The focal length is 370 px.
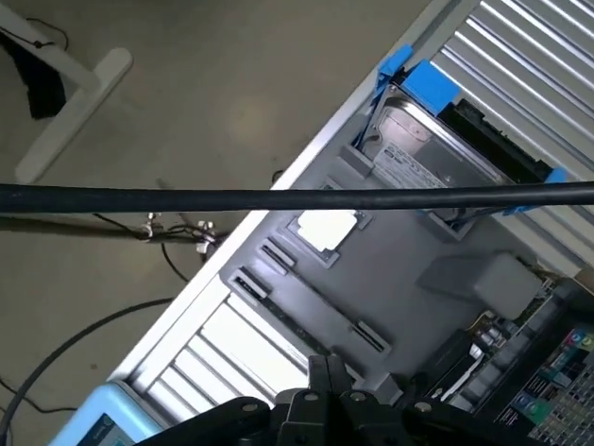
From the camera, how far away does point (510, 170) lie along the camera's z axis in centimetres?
19.6

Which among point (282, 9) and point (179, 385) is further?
point (282, 9)

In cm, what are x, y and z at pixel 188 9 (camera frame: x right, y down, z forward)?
(-38.2, -74.8, 130.3)

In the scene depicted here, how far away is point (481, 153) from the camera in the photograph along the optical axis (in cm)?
19.8

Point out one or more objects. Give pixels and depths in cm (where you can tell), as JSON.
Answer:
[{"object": "tray", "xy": [392, 279], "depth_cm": 33.9}, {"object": "blue caddy", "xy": [431, 87], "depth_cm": 19.7}, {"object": "black cable", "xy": [299, 197]}, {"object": "processor chip", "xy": [326, 229], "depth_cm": 33.2}, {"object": "dark strip", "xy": [457, 363], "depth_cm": 25.8}]

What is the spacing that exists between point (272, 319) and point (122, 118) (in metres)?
1.180

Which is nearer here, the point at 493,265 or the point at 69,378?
the point at 493,265

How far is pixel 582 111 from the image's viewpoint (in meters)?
0.352

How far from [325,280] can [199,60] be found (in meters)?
1.175

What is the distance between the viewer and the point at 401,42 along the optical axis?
1.198 ft

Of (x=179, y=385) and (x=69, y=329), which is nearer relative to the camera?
(x=179, y=385)

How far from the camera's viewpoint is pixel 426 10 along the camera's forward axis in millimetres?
369

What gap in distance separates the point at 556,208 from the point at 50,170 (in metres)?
1.436

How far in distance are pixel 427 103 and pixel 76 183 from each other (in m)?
1.341

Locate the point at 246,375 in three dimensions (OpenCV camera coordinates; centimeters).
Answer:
(-4.8, 14.4, 34.7)

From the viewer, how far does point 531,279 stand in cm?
20.0

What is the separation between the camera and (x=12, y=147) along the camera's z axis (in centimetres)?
127.5

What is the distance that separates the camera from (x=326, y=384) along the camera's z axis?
0.398 ft
